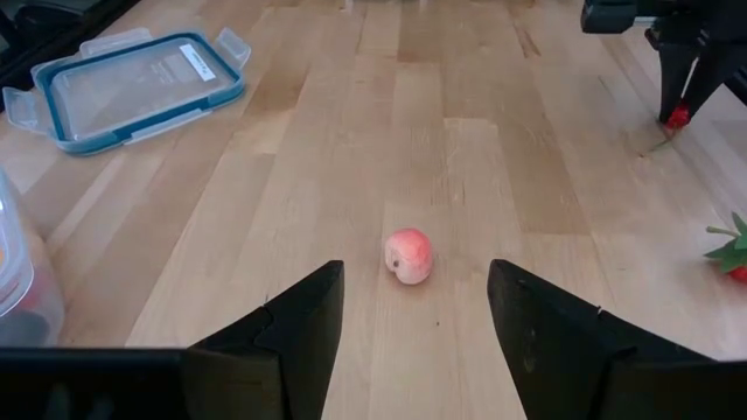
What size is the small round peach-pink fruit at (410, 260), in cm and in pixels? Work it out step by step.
Actual size ≈ 3.3 cm
Edge pixels: (400, 230), (418, 283)
Apparent size = √((418 − 400)² + (283 − 230)²) = 56 px
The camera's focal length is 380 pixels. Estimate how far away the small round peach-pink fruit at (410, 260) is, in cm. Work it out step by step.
Depth = focal length × actual size / apparent size = 380 × 3.3 / 56 = 22.4 cm
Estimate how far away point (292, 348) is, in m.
0.07
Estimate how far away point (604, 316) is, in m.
0.07
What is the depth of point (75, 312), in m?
0.22
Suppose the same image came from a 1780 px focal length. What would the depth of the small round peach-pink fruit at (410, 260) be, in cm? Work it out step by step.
Depth = focal length × actual size / apparent size = 1780 × 3.3 / 56 = 104.9 cm
